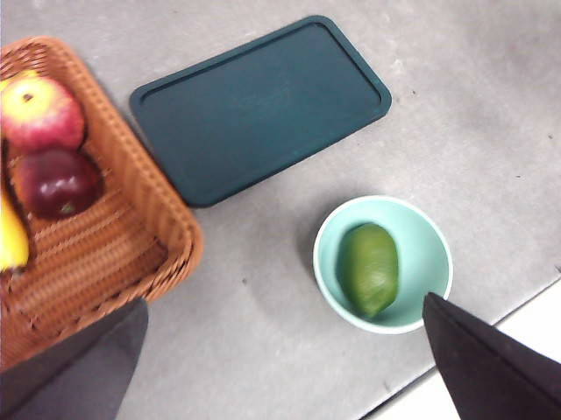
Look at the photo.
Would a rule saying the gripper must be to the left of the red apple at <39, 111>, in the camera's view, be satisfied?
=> no
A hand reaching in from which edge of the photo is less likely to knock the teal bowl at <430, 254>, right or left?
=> left
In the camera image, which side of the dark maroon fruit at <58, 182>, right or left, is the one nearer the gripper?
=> right
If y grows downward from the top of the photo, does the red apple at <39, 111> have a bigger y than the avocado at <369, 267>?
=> no
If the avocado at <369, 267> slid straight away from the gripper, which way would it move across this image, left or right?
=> right
